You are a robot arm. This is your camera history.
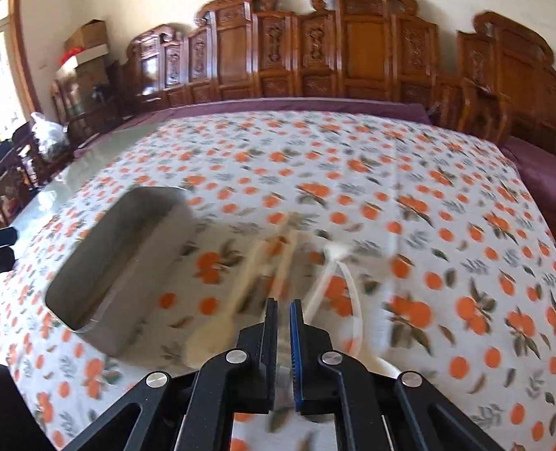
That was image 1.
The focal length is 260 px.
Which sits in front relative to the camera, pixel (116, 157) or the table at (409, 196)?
table at (409, 196)
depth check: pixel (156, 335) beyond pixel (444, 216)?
no
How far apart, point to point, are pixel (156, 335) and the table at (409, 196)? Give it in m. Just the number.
0.357
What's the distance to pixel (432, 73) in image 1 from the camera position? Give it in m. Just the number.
0.878
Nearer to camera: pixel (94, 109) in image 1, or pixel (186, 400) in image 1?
pixel (186, 400) in image 1
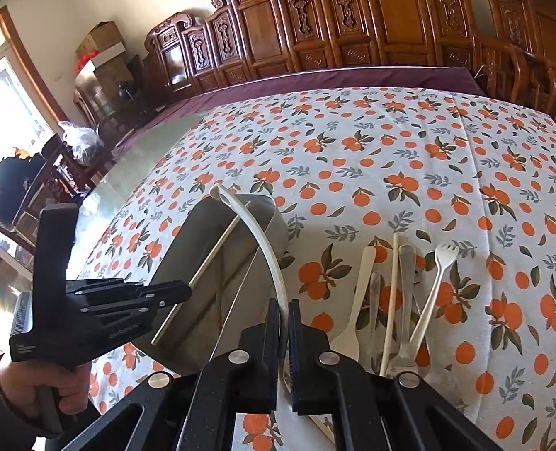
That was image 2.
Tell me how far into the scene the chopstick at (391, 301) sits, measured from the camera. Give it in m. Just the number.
0.214
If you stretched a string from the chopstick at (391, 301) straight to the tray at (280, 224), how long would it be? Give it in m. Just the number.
0.142
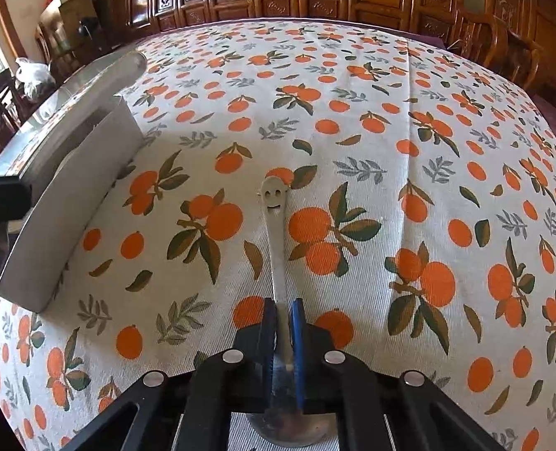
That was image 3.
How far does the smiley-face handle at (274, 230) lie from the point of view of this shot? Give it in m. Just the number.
0.154
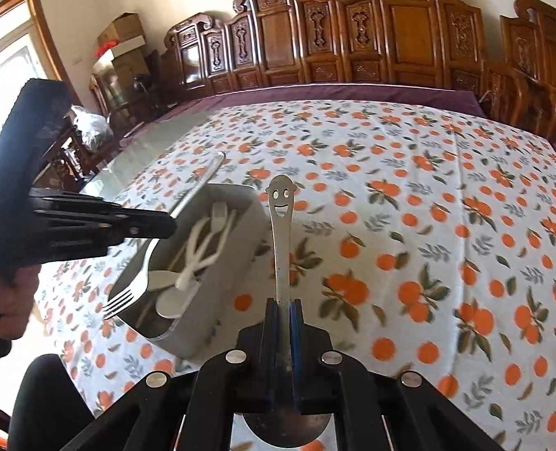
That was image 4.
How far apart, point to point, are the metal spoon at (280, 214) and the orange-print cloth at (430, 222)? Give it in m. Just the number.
0.228
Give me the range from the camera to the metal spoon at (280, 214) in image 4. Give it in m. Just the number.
0.135
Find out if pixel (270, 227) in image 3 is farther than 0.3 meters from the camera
no
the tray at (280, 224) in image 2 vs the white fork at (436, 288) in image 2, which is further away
tray
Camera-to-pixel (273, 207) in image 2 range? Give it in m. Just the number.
0.289
